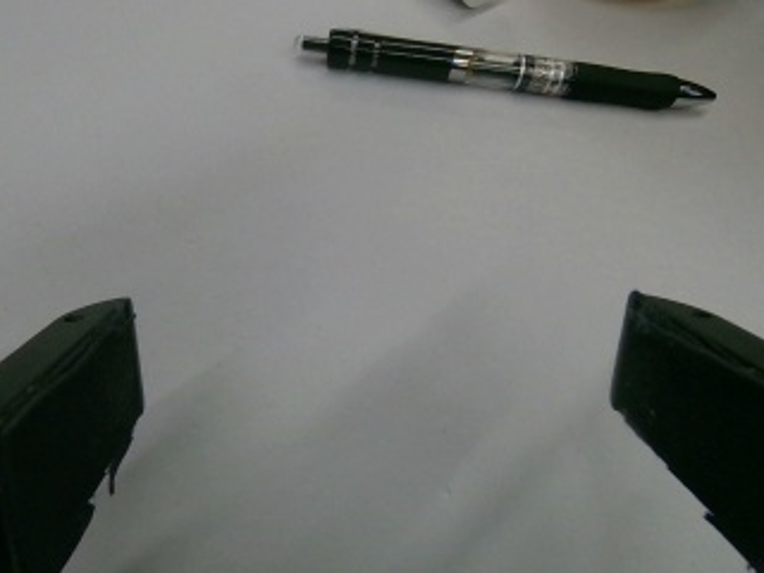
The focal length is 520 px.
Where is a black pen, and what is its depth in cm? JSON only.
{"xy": [509, 72], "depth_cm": 18.1}
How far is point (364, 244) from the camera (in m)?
0.146
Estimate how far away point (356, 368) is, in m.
0.127
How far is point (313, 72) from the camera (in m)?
0.182
